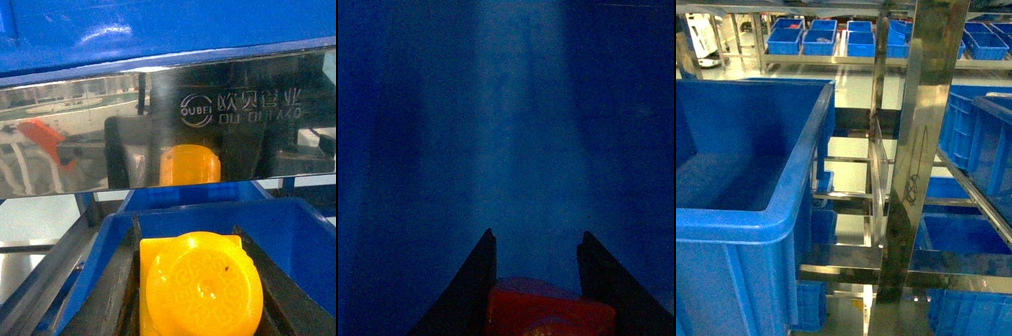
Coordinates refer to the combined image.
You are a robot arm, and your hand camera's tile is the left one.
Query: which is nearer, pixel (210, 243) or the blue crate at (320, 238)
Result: Pixel (210, 243)
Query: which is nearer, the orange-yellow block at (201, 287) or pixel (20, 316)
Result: The orange-yellow block at (201, 287)
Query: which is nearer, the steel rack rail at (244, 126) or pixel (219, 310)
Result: Pixel (219, 310)
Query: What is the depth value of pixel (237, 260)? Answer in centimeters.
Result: 7.0 centimeters
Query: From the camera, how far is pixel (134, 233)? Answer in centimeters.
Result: 9.1 centimeters
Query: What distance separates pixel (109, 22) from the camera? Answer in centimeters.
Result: 12.5 centimeters
